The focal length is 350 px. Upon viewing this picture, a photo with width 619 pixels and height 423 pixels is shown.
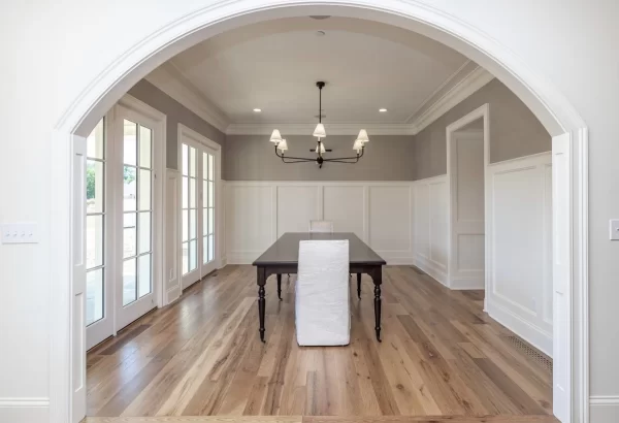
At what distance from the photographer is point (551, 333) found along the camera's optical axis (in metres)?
2.67

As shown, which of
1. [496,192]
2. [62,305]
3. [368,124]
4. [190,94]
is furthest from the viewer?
[368,124]

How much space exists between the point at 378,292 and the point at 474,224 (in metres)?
2.54

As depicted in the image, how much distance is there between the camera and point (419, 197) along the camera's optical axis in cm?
612

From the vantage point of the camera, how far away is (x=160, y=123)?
3908 millimetres

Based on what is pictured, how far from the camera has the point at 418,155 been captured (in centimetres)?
622

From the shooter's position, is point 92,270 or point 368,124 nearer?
point 92,270

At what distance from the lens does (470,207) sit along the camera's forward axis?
4723 mm

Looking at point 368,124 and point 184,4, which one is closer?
point 184,4

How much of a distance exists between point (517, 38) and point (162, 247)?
3.70 meters

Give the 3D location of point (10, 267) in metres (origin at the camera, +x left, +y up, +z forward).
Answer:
(1.59, -0.30, 1.85)

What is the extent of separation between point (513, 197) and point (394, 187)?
10.5ft

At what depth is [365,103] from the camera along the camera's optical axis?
515 cm

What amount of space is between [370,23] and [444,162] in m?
2.64

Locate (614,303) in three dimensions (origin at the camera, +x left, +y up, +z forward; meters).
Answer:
(-1.61, -0.49, 1.84)

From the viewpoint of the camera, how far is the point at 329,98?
16.1 feet

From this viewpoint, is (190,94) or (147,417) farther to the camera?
(190,94)

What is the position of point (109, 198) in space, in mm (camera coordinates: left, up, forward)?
(1754, 113, 3061)

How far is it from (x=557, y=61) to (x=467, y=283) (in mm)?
3478

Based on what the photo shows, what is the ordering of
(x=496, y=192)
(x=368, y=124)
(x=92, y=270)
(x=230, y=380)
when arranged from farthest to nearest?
(x=368, y=124), (x=496, y=192), (x=92, y=270), (x=230, y=380)

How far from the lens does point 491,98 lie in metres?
3.60

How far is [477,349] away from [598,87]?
1999mm

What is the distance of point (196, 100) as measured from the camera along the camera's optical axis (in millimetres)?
4730
